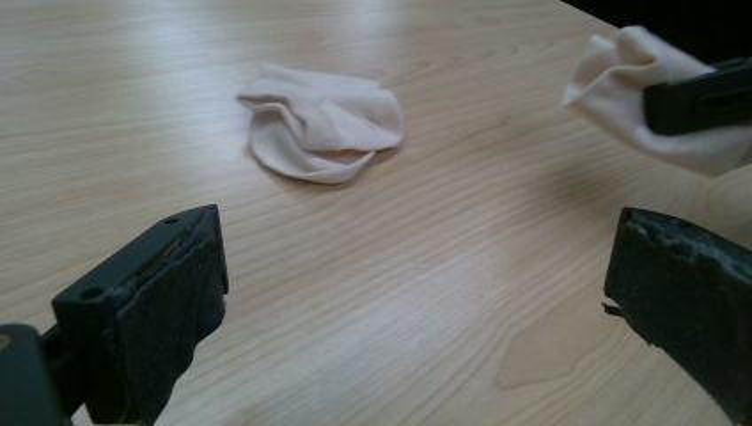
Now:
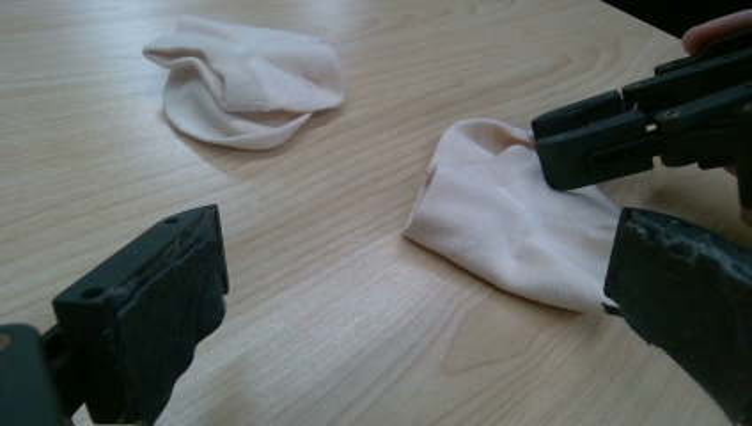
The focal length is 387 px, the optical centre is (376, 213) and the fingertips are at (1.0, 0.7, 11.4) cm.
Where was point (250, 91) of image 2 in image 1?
[326, 133]
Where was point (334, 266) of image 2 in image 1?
[400, 289]
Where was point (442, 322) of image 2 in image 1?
[494, 342]
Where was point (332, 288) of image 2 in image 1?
[398, 307]
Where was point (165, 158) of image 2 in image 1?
[253, 190]
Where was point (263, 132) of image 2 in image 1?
[336, 168]
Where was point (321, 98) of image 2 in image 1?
[383, 138]
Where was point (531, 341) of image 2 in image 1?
[574, 365]
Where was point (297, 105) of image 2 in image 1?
[363, 145]
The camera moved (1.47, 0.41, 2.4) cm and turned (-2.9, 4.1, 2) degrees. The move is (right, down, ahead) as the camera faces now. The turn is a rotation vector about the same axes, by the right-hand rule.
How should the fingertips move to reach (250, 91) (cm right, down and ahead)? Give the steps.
Same point in image 1: (326, 133)
Lens distortion: small
Corrected for the turn = (326, 133) rotated by (2.9, -4.1, -2) degrees = (294, 114)
Parallax in x = 294 - 250 = 44 px
Pixels from centre = 294 - 376 = -82 px
Depth = (focal length × move right - pixels from centre × move ahead) / parallax = (387 × 1.47 - (-82) × 2.4) / 44 = (568.89 - (-196.8)) / 44 = 765.69 / 44 = 17.4 cm
Right of the camera = (x - centre x) × depth / focal length = (250 - 376) × 17.4 / 387 = -5.7 cm
Down from the camera = (y - centre y) × depth / focal length = (91 - 213) × 17.4 / 387 = -5.5 cm
Offset = (right, down, depth) - fingertips = (-5.7, -5.5, 17.4) - (1.0, 0.7, 11.4) = (-6.7, -6.2, 6.0) cm
Between the fingers? no
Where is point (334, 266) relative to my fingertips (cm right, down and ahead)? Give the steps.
Same point in image 1: (400, 289)
Lens distortion: small
Corrected for the turn = (400, 289) rotated by (2.9, -4.1, -2) degrees = (374, 268)
Parallax in x = 374 - 334 = 40 px
Pixels from centre = 374 - 376 = -2 px
Depth = (focal length × move right - pixels from centre × move ahead) / parallax = (387 × 1.47 - (-2) × 2.4) / 40 = (568.89 - (-4.8)) / 40 = 573.69 / 40 = 14.3 cm
Right of the camera = (x - centre x) × depth / focal length = (334 - 376) × 14.3 / 387 = -1.6 cm
Down from the camera = (y - centre y) × depth / focal length = (266 - 213) × 14.3 / 387 = 2.0 cm
Offset = (right, down, depth) - fingertips = (-1.6, 2.0, 14.3) - (1.0, 0.7, 11.4) = (-2.6, 1.3, 2.9) cm
Between the fingers? no
